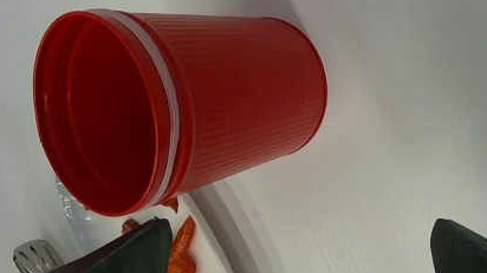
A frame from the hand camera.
| length of the red cup at (x=156, y=104) (m) | 0.18 |
